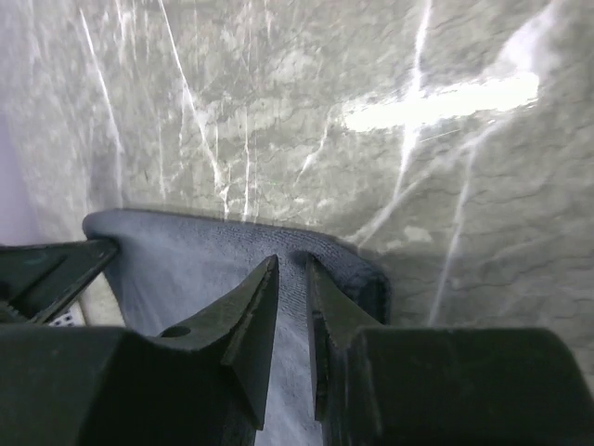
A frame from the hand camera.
Robot, how far are your fingertips from the cloth at (178, 262), in millimetres? Roughly is fine.
Answer: About 126 mm
